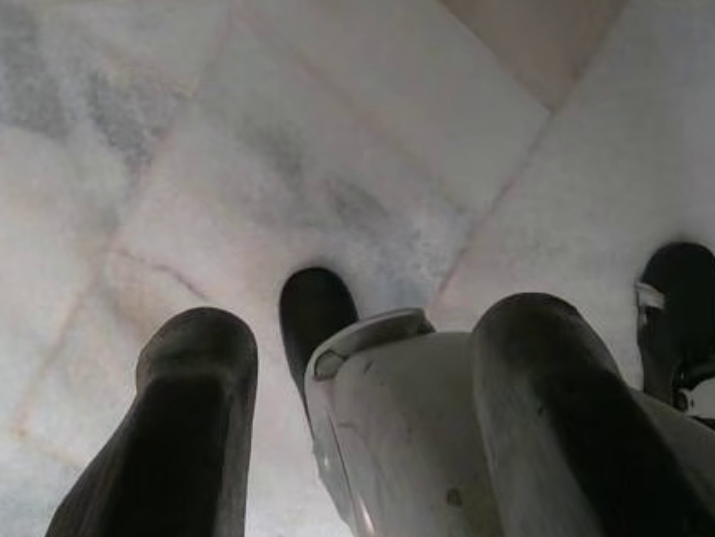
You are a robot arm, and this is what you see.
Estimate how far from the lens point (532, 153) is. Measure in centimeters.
The depth is 60.0 cm.
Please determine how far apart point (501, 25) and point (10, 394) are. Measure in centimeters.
Just about 53.3 cm.
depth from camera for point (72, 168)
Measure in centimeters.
About 57.2 cm.
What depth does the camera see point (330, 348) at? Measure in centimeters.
35.5 cm, roughly.
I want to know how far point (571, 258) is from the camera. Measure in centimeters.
Estimated at 60.6 cm.
